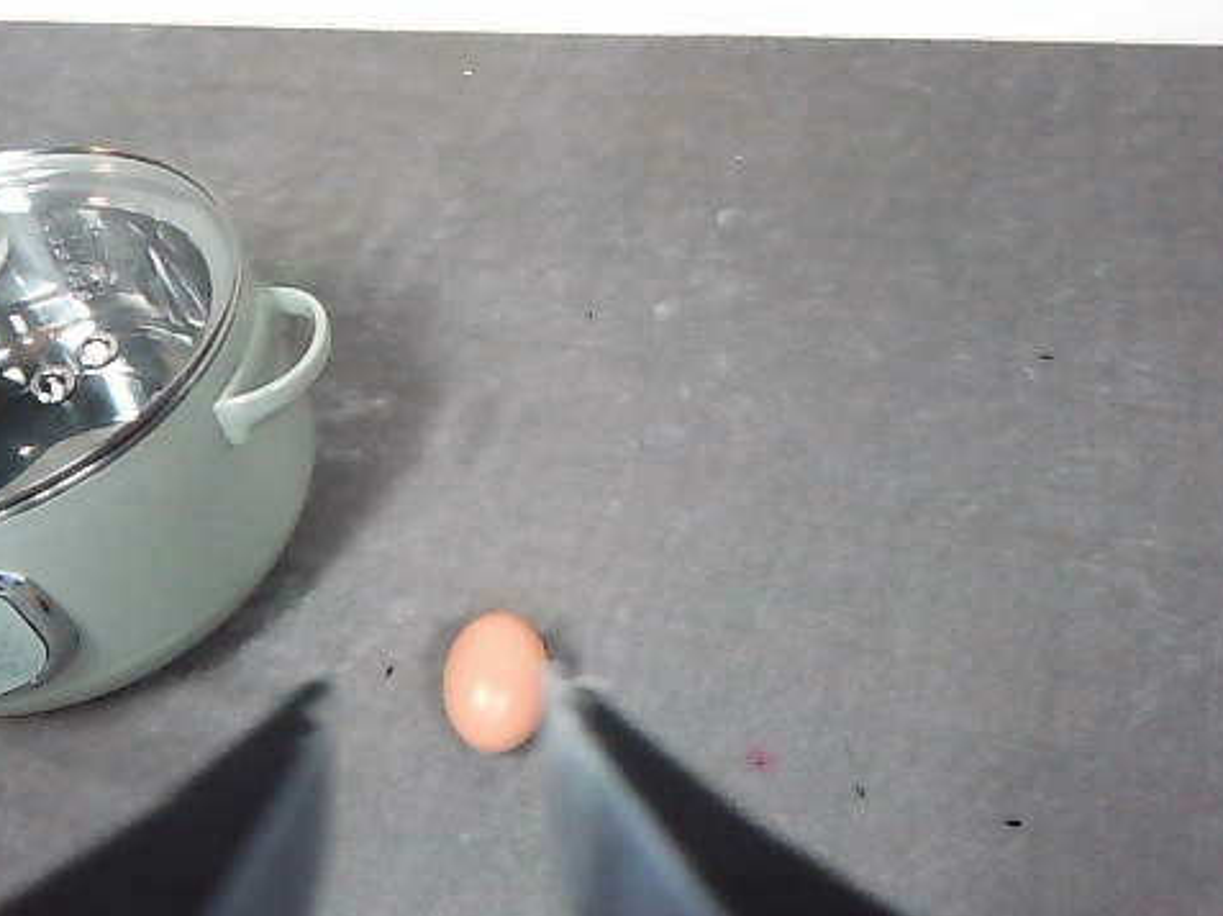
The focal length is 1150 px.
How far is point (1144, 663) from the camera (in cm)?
44.5
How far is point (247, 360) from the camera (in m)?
0.459
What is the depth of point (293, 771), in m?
0.103
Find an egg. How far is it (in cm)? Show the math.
Pixel: (498, 653)
Endpoints: (487, 750), (501, 612)
Size in the image = sqrt((501 - 487)^2 + (750 - 612)^2) = 139 px
Actual size: about 5.5 cm
Distance from the camera = focal length * actual size / size in the image = 1150 * 5.5 / 139 = 45.5 cm
